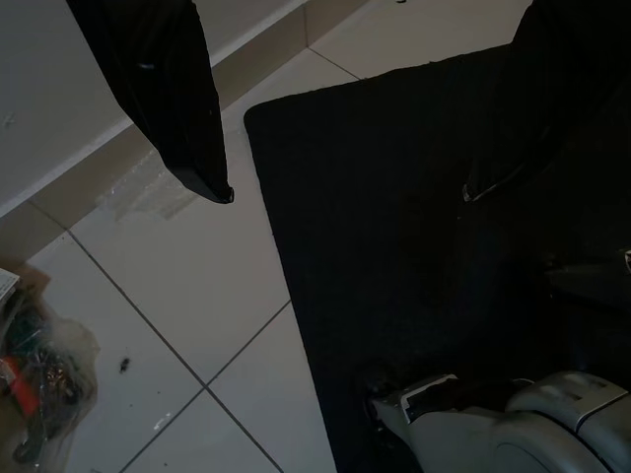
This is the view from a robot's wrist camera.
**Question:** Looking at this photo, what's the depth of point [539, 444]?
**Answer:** About 20.4 cm from the camera.

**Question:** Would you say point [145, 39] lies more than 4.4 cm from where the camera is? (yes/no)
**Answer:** Yes.

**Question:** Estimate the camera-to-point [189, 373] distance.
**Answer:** Approximately 53.8 cm.

